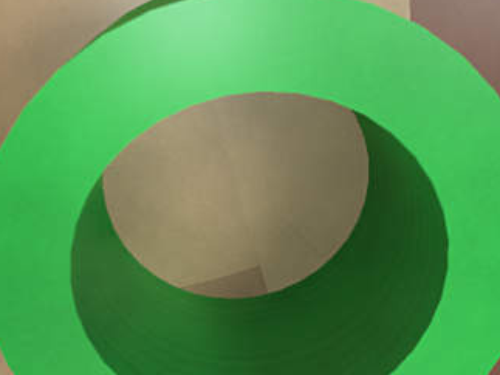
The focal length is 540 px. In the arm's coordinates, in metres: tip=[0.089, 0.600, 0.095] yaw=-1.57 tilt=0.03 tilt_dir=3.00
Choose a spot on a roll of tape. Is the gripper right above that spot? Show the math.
Roll of tape: pixel (313, 335)
Spot straight below the gripper: (218, 172)
Gap right in the image ≈ 0.024 m
Gap up in the image ≈ -0.037 m
Image right, in the arm's axes = (cos(yaw), sin(yaw)) = (cos(-1.57), sin(-1.57)) = (0.001, -1.000)
Image up, in the arm's axes = (-sin(yaw), cos(yaw)) = (1.000, 0.001)
Move = gap right · image right + gap up · image up = 0.024 · (0.001, -1.000) + (-0.037) · (1.000, 0.001) = (-0.037, -0.024) m
Target = tip + move = (0.089, 0.600) + (-0.037, -0.024) = (0.052, 0.576) m
Distance to move = √((-0.037)² + (-0.024)²) = 0.044 m
Lined up (within 0.02 m)? 0.044 ≥ 0.02, so no
